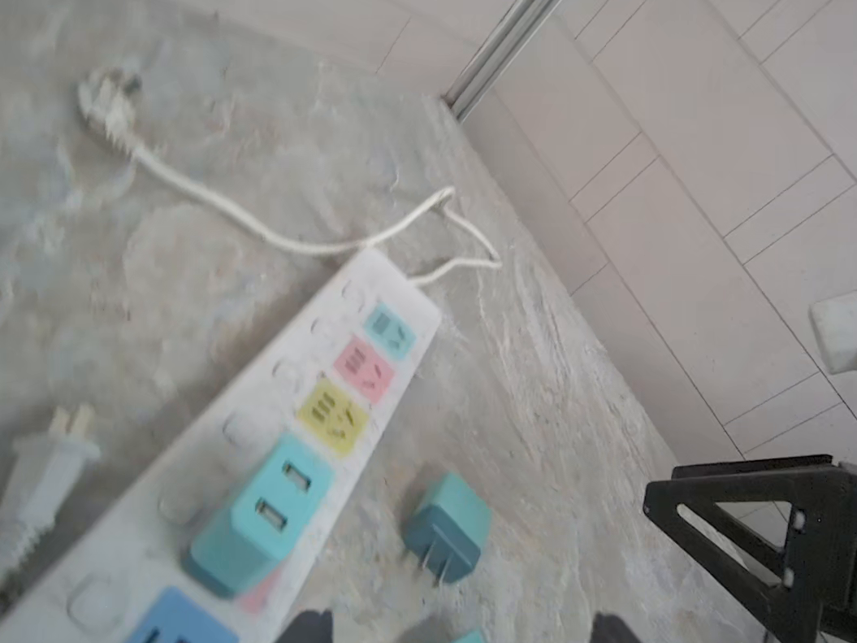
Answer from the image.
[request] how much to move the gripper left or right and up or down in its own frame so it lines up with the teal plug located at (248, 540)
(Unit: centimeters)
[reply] Go 7.3 centimetres left and 5.7 centimetres down.
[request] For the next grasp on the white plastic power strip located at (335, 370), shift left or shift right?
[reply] Left, that's it.
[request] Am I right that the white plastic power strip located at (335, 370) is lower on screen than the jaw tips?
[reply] No.
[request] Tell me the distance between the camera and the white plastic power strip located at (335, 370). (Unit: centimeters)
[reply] It's about 30.8 centimetres away.
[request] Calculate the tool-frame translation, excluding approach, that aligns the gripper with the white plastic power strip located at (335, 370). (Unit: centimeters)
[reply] Go 7.5 centimetres left and 7.6 centimetres down.
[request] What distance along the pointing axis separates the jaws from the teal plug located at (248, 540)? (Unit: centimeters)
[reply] Estimated 6.9 centimetres.
